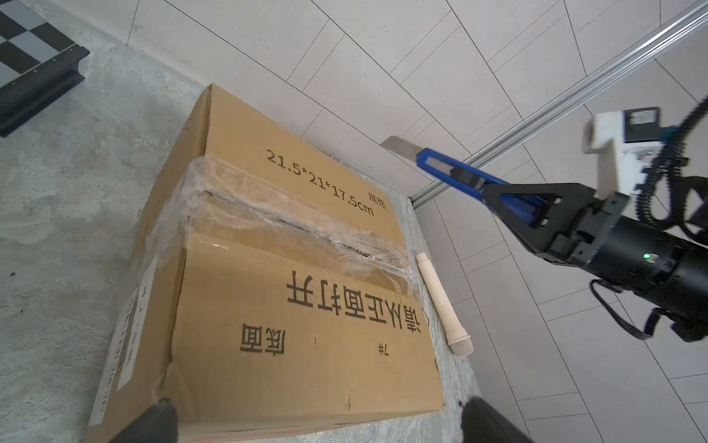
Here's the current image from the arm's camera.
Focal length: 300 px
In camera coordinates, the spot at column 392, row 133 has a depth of 74.1 centimeters.
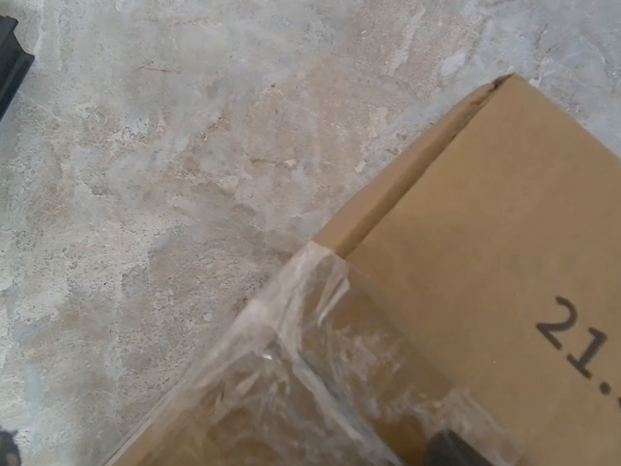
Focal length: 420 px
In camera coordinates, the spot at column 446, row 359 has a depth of 10.6 centimeters.
